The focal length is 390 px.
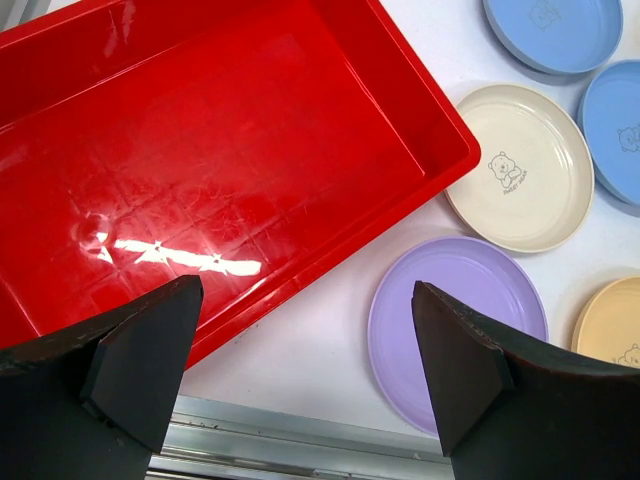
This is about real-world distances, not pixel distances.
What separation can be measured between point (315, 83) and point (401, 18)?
14.6 centimetres

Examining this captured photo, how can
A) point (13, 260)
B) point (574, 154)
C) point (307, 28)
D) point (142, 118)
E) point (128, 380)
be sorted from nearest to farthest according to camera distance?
1. point (128, 380)
2. point (13, 260)
3. point (142, 118)
4. point (307, 28)
5. point (574, 154)

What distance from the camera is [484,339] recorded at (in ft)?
0.286

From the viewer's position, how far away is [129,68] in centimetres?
38.2

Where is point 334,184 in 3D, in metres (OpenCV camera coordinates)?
(0.015, -0.061, 0.406)

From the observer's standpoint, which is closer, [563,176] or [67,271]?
[67,271]

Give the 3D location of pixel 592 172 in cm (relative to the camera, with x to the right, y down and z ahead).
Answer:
(31.8, -8.3, 45.4)

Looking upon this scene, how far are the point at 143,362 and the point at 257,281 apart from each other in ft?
0.887

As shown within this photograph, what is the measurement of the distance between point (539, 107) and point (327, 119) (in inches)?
10.46

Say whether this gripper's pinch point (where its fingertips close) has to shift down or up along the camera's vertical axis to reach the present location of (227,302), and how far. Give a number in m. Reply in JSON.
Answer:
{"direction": "down", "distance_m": 0.038}

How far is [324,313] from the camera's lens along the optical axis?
387 mm

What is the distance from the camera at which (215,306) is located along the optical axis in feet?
1.192

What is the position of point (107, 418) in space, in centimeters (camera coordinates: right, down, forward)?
(-4.8, 3.9, 8.7)

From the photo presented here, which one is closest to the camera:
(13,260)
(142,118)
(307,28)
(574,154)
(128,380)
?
(128,380)

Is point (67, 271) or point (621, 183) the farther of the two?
point (621, 183)

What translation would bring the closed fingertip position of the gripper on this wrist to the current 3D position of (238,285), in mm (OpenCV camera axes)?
(-71, 23, 221)

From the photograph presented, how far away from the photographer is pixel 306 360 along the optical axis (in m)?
0.377

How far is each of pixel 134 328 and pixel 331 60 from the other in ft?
1.318

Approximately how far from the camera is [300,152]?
0.405 meters

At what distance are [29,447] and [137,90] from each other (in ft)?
1.270

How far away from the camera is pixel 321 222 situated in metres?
0.397

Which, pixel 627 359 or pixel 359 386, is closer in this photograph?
pixel 359 386

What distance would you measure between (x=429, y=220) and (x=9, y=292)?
1.311ft

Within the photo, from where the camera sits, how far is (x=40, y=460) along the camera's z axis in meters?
0.070

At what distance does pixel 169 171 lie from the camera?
0.375 meters

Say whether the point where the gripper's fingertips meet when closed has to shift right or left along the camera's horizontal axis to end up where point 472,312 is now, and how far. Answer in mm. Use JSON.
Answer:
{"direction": "right", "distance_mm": 48}

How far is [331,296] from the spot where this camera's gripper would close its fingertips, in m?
0.245
